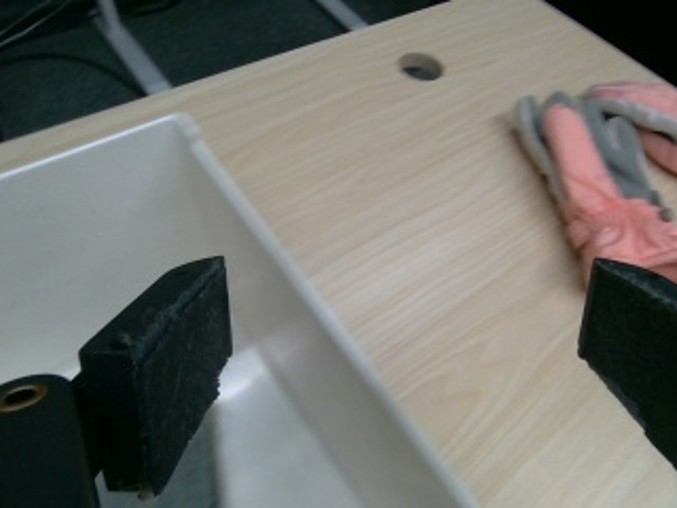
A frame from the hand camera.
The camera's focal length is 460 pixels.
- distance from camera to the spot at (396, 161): 15.7in
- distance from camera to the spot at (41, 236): 7.9in
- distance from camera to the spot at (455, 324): 12.5in
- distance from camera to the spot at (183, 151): 7.8in
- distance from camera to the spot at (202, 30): 60.7in
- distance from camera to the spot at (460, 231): 14.3in
